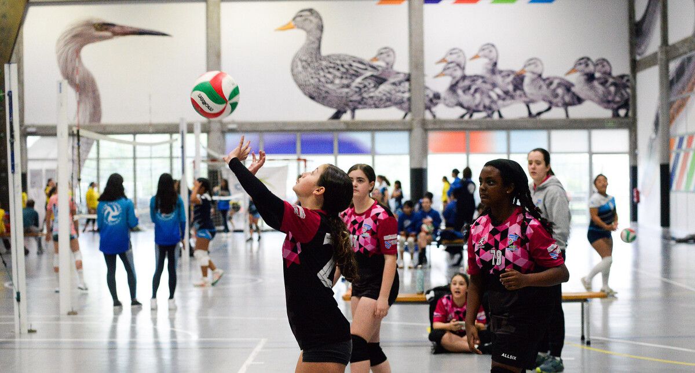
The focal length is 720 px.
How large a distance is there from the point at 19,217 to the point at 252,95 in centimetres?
1835

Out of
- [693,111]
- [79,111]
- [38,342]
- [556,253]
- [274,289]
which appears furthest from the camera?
[79,111]

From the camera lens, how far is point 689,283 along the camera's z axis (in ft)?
36.5

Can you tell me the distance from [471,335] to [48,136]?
82.6 ft

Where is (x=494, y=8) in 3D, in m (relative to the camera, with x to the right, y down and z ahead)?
(5.26, -6.37, 25.62)

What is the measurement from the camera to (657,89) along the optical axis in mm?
23188

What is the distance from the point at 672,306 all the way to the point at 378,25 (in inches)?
720

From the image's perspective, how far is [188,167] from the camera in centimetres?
2645

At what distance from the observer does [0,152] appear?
7.88 m

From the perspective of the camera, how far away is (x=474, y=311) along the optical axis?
3746 mm

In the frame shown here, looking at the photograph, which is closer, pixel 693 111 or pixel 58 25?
pixel 693 111

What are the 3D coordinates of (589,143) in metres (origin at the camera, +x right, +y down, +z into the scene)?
(8.72, -1.54, 25.73)

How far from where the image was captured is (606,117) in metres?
25.5

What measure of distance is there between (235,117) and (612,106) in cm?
1344

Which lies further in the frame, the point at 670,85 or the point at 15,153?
the point at 670,85

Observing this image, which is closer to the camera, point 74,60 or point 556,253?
point 556,253

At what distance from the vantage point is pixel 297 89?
25.5m

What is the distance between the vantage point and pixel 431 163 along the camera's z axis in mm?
25781

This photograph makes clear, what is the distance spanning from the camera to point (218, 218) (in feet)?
67.0

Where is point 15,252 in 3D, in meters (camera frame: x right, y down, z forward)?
(-3.53, 0.70, 7.62)

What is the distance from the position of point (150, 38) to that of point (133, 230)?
6.91 metres

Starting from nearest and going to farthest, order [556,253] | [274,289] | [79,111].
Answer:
[556,253] → [274,289] → [79,111]

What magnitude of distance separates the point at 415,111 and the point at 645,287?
15.2 meters
